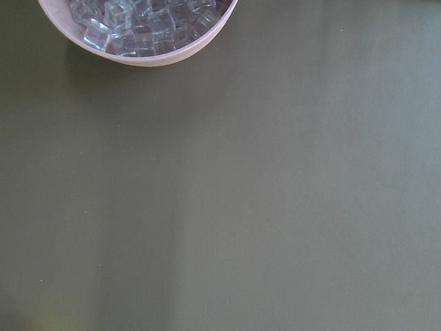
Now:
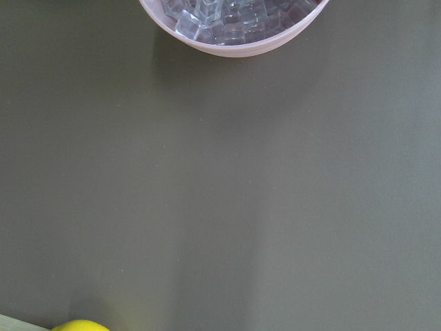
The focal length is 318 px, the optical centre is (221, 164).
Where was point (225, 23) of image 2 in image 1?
[136, 33]
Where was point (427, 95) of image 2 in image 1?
[321, 102]
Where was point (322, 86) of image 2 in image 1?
[232, 93]
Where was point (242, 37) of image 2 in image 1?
[152, 48]
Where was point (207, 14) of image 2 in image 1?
[117, 24]
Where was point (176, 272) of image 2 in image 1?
[98, 278]
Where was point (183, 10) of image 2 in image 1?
[92, 19]
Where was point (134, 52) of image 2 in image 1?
[45, 57]
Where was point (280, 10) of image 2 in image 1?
[186, 23]
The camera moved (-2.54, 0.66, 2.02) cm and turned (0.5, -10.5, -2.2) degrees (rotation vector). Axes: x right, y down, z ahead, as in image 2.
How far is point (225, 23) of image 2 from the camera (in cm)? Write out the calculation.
Same point in image 1: (136, 33)
Lens distortion: small
Corrected for the turn = (136, 33) rotated by (-0.5, 10.5, 2.2) degrees = (201, 38)
Parallax in x = 201 - 225 = -24 px
Pixels from centre = 201 - 221 = -20 px
Depth = (focal length · move right - pixels from centre · move ahead) / parallax = (318 · (-2.54) - (-20) · 2.02) / (-24) = (-807.72 - (-40.4)) / (-24) = -767.32 / (-24) = 32.0 cm
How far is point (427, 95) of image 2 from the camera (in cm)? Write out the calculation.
Same point in image 1: (321, 102)
Lens distortion: small
Corrected for the turn = (321, 102) rotated by (-0.5, 10.5, 2.2) degrees = (392, 105)
Parallax in x = 392 - 427 = -35 px
Pixels from centre = 392 - 221 = 171 px
Depth = (focal length · move right - pixels from centre · move ahead) / parallax = (318 · (-2.54) - 171 · 2.02) / (-35) = (-807.72 - 345.42) / (-35) = -1153.14 / (-35) = 32.9 cm
